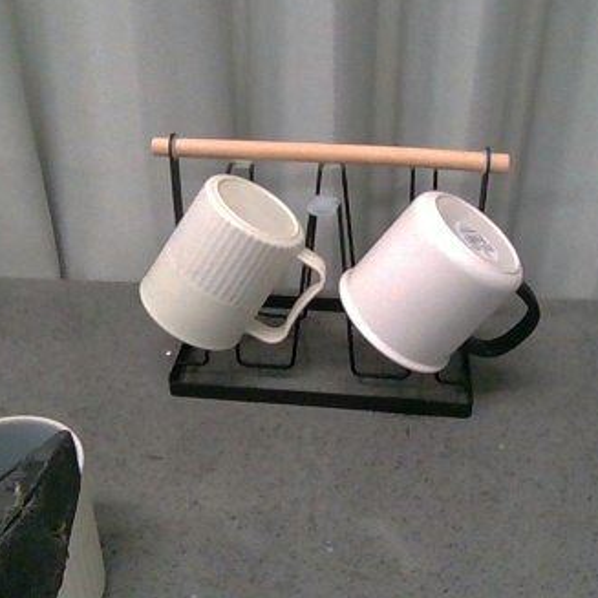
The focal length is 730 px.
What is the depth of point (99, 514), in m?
0.452
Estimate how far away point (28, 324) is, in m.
0.637
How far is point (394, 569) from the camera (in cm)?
41.7
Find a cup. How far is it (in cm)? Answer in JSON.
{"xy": [207, 286], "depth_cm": 47.5}
